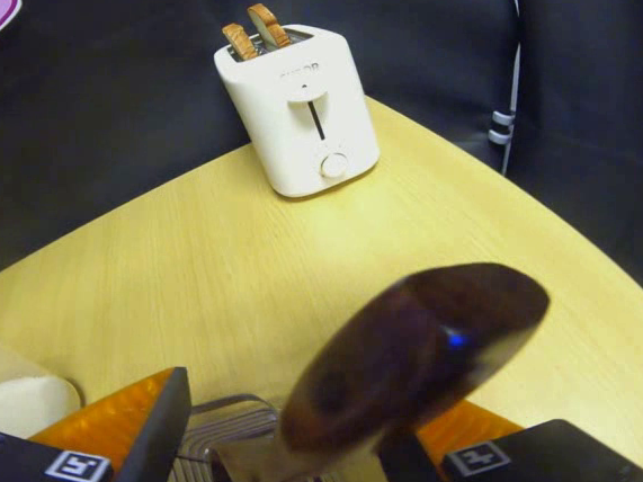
[request] Tell me the distance from the viewpoint to the toaster near 301,109. Measure in mm. A rough figure will do.
[reply] Around 296 millimetres.
[request] Pixel 445,19 and pixel 527,162: which one is nearer to the camera?
[reply] Pixel 445,19.
[request] Need depth of pixel 106,154 from the camera. Measure in mm. A rough figure will do.
[reply] Around 407 millimetres.
